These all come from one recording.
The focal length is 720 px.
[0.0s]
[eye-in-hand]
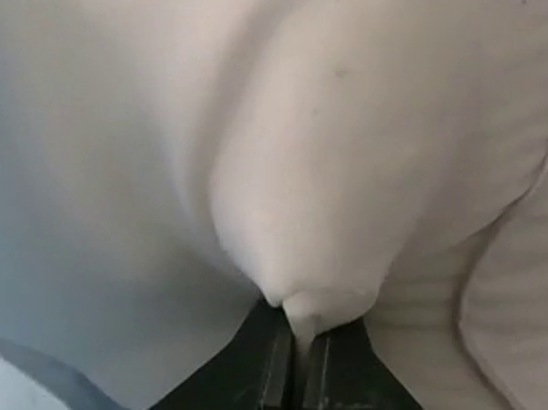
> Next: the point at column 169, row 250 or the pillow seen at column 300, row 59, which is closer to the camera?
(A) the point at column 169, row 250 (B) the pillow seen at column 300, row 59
B
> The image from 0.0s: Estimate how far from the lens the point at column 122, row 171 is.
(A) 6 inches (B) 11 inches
A
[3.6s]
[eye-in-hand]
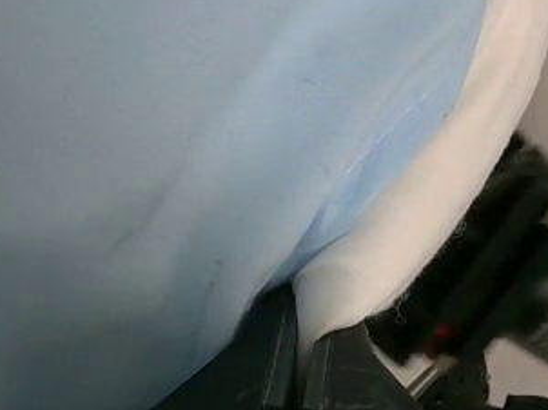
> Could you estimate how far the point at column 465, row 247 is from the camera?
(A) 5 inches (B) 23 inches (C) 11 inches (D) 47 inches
C
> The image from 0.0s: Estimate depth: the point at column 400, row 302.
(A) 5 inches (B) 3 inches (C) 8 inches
A
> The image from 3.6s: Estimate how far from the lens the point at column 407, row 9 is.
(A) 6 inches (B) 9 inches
A
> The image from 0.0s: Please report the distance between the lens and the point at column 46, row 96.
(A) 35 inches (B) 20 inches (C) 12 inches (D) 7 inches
D
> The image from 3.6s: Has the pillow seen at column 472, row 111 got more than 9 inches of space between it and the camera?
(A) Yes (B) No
B
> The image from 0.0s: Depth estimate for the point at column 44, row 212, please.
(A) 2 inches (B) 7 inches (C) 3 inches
B
